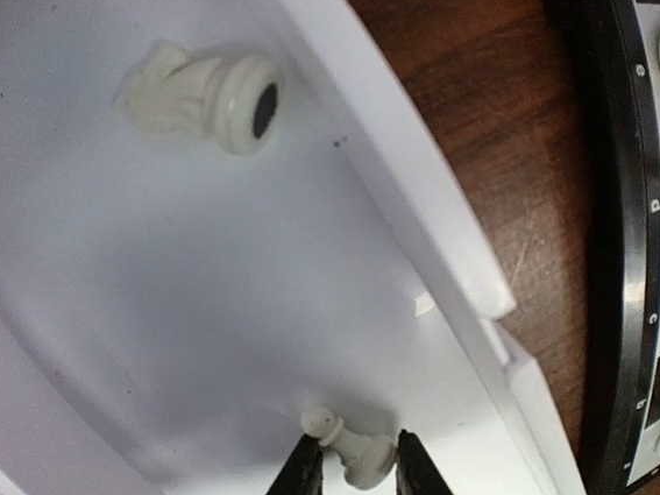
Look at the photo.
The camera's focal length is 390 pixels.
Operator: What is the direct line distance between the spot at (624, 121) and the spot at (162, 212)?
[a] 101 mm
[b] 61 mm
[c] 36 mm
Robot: a
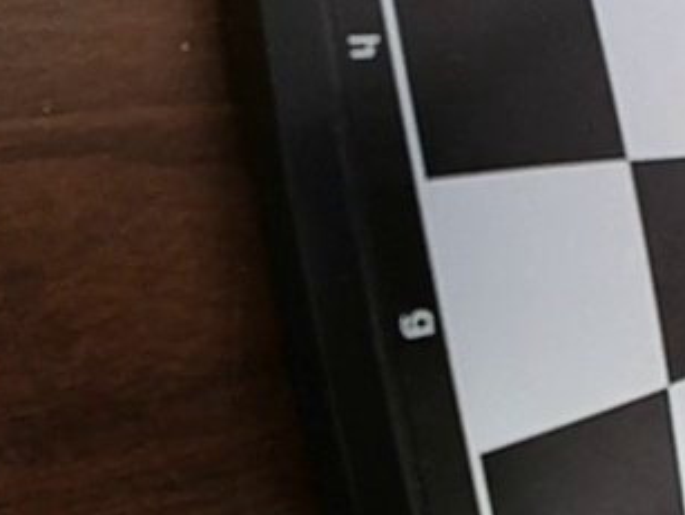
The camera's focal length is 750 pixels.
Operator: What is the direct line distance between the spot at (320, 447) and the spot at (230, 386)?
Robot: 13 mm
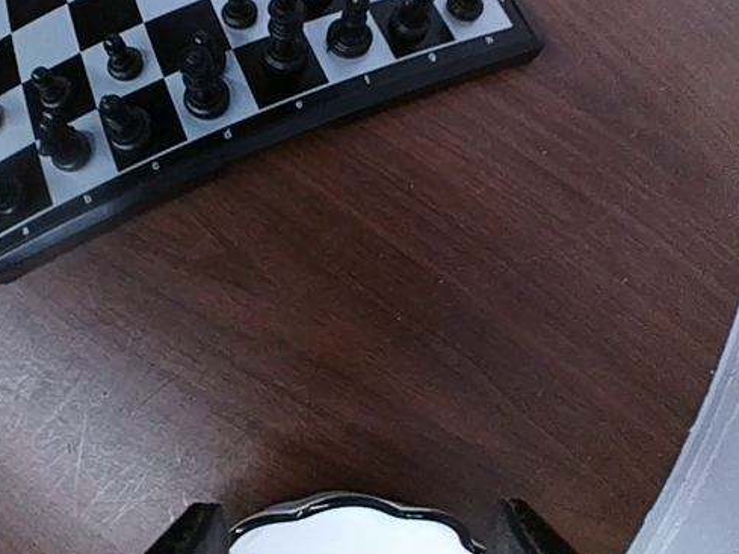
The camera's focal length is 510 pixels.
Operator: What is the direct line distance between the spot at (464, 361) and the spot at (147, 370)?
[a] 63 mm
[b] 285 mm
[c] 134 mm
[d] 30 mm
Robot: c
